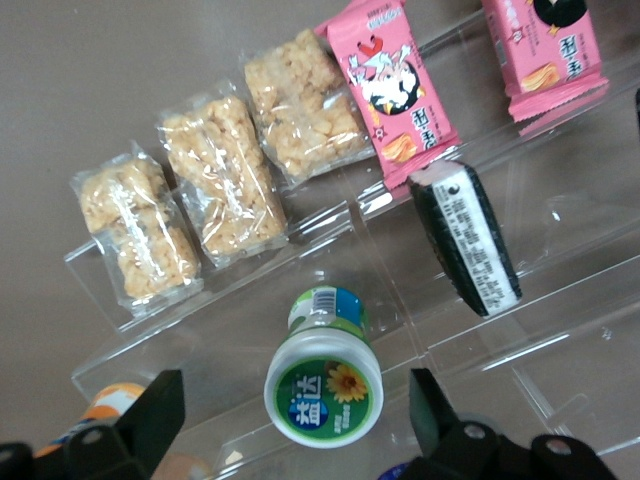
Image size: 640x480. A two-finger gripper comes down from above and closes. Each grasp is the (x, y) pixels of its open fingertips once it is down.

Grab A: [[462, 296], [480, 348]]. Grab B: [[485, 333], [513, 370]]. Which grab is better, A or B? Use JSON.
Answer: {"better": "B", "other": "finger_hits_object"}

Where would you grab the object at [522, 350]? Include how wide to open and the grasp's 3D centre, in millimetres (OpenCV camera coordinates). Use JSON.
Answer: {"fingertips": [[483, 336], [503, 375]], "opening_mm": 44, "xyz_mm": [150, 103, 340]}

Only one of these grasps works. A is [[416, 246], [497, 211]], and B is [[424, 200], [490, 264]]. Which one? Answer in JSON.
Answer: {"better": "A", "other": "too_narrow"}

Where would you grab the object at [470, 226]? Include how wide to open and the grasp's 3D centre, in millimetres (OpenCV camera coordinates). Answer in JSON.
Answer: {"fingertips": [[413, 252], [503, 213]], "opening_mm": 52, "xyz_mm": [73, -4, 211]}

